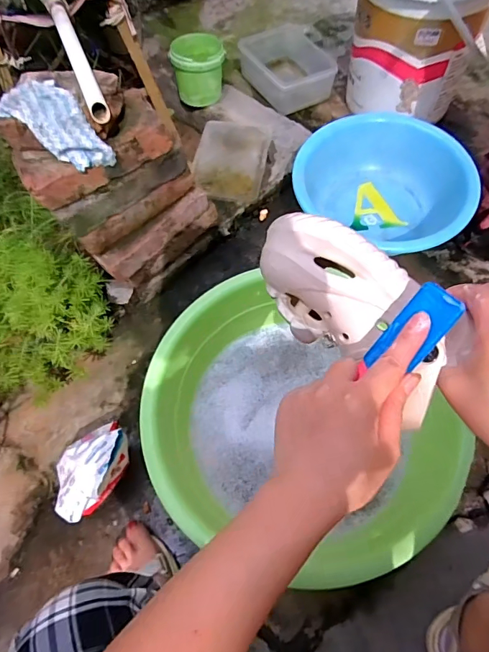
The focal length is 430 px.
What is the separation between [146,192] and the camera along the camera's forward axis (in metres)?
0.749

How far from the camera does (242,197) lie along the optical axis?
950 mm

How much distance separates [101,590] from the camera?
32.9cm

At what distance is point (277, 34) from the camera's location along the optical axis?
137.6 cm

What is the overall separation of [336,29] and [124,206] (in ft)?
3.557

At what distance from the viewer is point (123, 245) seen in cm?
79.0

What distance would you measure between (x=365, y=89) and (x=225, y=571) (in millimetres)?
1137

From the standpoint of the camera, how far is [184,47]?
1035mm

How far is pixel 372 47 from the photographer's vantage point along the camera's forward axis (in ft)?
3.218

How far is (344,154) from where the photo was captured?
1.016 meters

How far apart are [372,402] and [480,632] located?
49.1 centimetres

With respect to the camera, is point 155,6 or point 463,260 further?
point 155,6

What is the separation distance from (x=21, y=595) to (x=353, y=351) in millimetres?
714

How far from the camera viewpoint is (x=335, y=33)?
1.363m

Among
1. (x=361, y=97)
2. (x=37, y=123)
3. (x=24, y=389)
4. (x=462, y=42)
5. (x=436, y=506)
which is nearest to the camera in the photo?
(x=436, y=506)

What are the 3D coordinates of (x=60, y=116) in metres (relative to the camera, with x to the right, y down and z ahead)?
(-0.261, -0.296, 0.608)

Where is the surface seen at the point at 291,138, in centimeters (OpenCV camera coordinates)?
(11.4, -45.5, 104.6)

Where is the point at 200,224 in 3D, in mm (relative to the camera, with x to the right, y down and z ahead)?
(-88, -205, 869)

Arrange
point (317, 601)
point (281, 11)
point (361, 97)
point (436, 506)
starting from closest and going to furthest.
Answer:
1. point (436, 506)
2. point (317, 601)
3. point (361, 97)
4. point (281, 11)

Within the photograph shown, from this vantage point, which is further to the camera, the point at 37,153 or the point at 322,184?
the point at 322,184

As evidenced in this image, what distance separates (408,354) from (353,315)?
59 millimetres

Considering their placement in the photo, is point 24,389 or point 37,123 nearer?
point 37,123

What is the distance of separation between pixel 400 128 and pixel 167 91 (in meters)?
0.612
